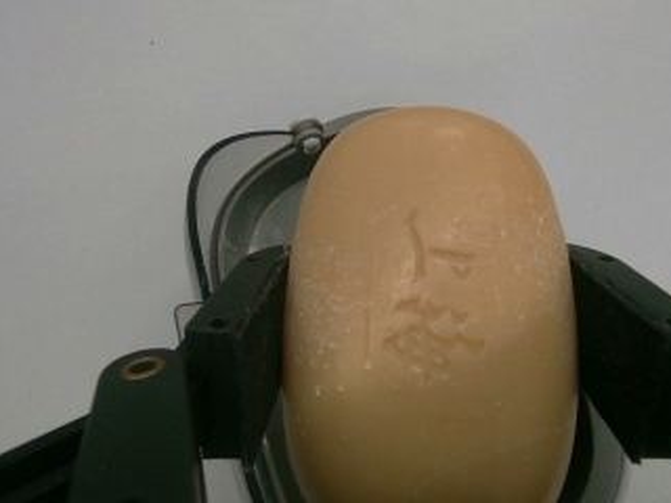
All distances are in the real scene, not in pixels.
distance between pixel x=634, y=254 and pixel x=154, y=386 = 0.17 m.
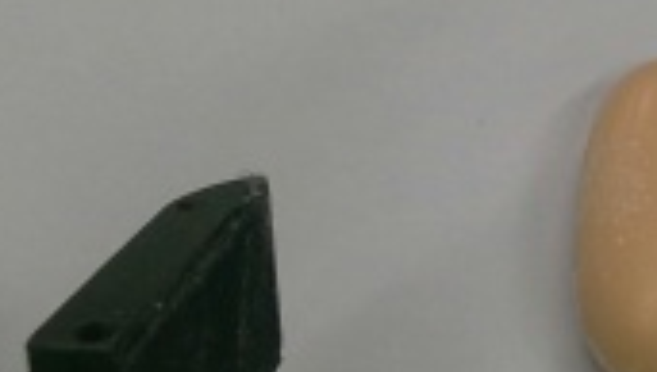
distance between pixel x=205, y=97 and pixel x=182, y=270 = 0.16 m.
